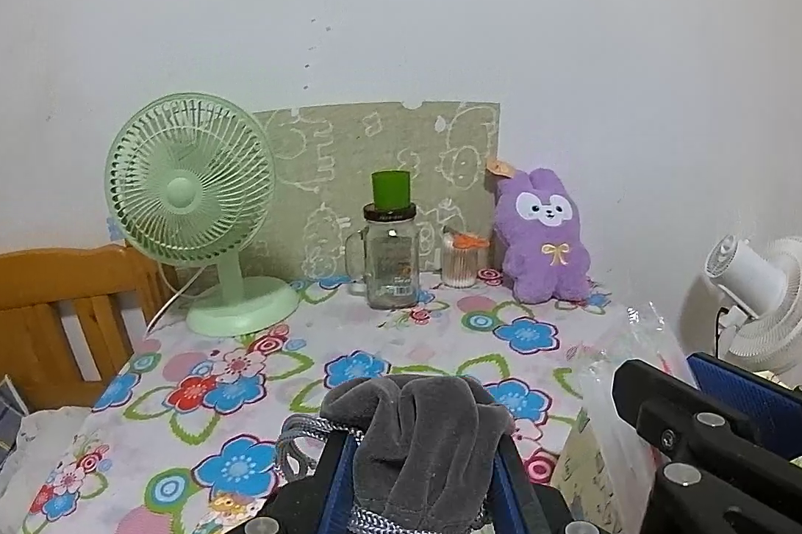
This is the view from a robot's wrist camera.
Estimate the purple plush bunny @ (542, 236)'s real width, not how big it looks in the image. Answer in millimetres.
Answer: About 130 mm.
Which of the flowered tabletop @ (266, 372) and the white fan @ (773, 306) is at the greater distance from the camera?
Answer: The more distant is the white fan.
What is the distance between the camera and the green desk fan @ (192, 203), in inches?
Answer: Close to 17.5 in.
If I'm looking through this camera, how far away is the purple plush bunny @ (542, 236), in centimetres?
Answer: Approximately 62.1 cm.
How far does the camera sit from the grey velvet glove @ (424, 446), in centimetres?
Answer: Approximately 10.8 cm.
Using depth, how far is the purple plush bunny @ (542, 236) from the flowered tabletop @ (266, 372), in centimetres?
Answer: Straight line: 41.3 cm.
